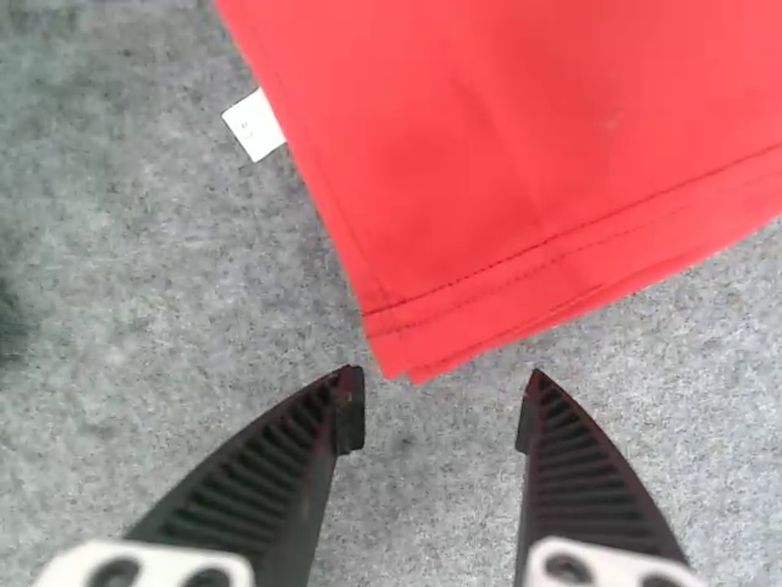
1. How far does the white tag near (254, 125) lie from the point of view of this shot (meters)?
0.139 m
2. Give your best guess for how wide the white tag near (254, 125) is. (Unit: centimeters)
1.1 cm
